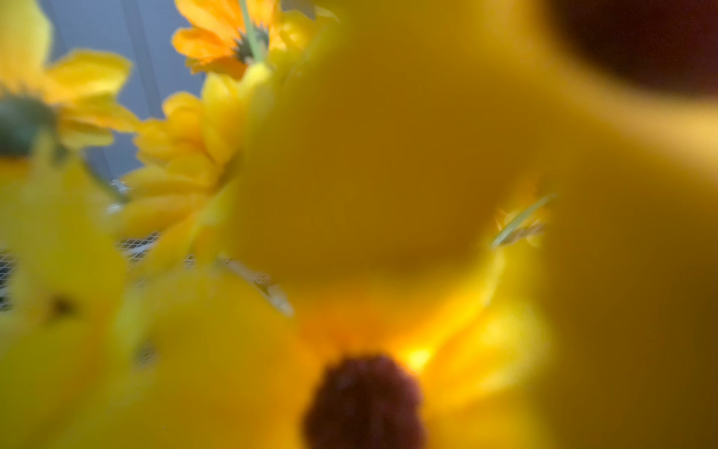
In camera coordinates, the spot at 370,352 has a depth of 6.7 centimetres.
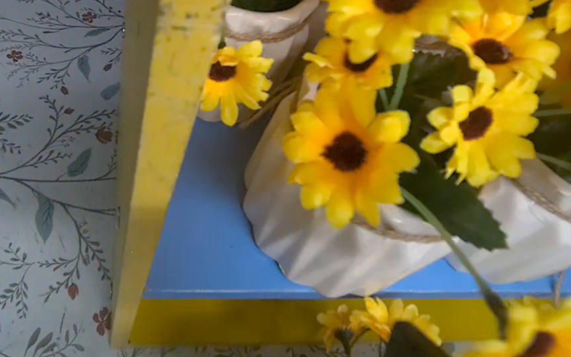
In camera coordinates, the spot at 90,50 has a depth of 42.2 centimetres.
